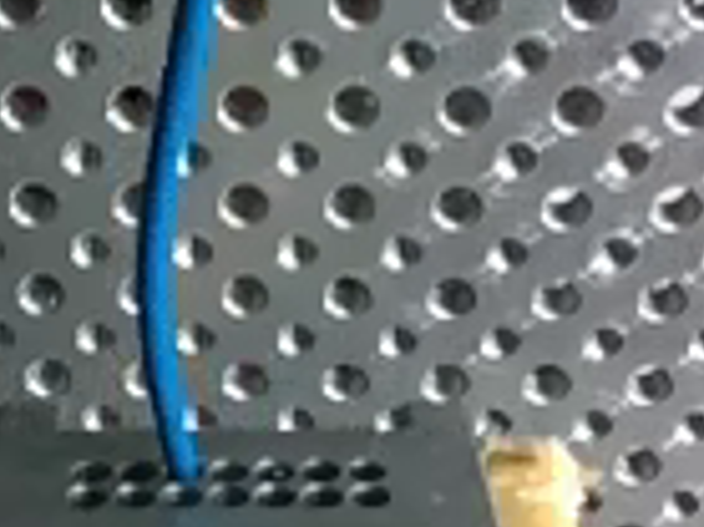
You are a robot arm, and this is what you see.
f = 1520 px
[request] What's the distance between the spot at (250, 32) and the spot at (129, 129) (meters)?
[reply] 0.029 meters
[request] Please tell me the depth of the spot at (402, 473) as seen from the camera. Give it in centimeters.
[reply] The spot at (402, 473) sits about 11.7 centimeters away.
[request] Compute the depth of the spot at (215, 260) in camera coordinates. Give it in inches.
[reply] I'd estimate 11.4 inches.
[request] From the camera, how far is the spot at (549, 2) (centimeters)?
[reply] 26.5 centimeters or so.
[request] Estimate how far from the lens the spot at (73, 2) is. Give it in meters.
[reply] 0.262 meters from the camera.
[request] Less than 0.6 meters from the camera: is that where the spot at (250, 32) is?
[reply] Yes
